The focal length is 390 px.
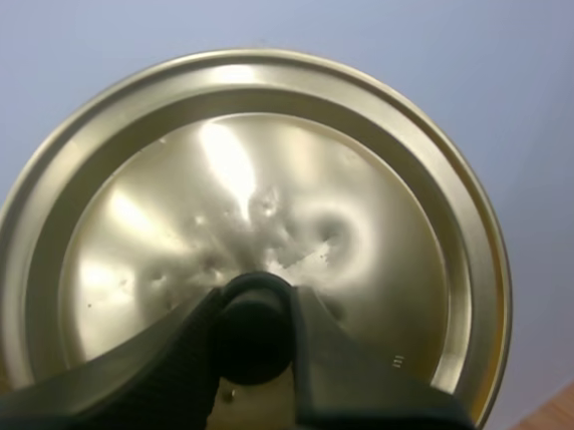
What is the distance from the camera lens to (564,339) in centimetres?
48.7

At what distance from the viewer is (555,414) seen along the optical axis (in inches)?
19.30

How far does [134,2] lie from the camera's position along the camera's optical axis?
0.281 metres

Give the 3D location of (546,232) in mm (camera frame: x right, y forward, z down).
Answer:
(297, 431, 20)

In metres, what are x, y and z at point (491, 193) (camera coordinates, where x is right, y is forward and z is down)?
(0.214, 0.398, -0.022)

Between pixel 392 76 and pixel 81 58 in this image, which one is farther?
pixel 392 76

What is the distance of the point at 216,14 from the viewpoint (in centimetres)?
29.4

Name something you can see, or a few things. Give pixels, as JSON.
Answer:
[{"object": "lid", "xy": [275, 175]}]

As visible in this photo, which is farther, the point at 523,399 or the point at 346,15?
the point at 523,399

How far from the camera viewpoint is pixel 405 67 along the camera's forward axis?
0.341 m

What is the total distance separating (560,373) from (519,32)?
0.437 meters

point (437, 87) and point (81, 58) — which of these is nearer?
point (81, 58)

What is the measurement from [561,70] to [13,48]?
47.8 centimetres

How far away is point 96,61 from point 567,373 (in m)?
0.647

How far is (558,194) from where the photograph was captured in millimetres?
420

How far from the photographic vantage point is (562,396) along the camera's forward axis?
50.4 cm

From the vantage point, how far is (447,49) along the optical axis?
0.345m

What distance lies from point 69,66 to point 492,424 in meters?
0.612
